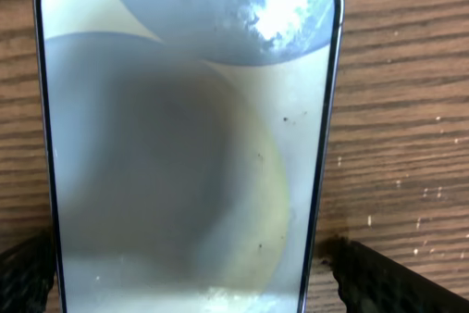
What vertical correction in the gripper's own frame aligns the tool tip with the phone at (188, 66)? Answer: Go 2.2in up.
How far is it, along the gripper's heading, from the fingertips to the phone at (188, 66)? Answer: Estimated 0.4in.
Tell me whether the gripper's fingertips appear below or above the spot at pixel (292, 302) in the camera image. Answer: In the camera image, the gripper's fingertips are above the spot at pixel (292, 302).
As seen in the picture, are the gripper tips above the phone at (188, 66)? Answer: No.
